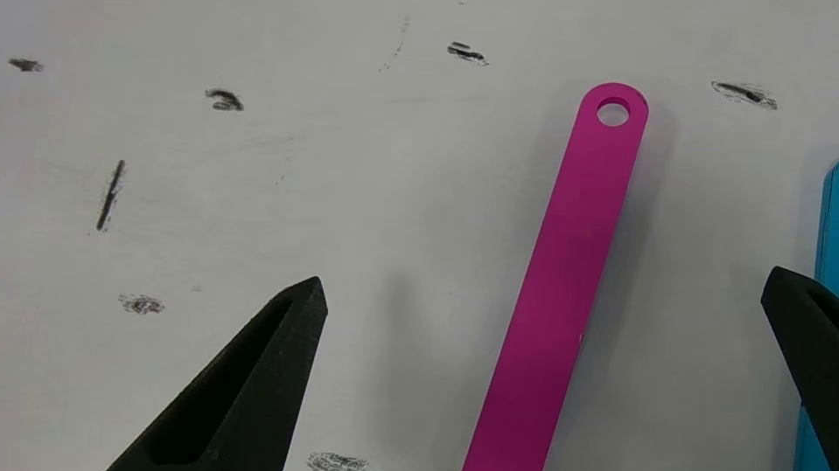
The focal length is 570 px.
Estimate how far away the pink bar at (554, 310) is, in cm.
15.4
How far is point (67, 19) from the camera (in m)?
0.215
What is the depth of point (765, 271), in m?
0.161
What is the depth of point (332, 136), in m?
0.188
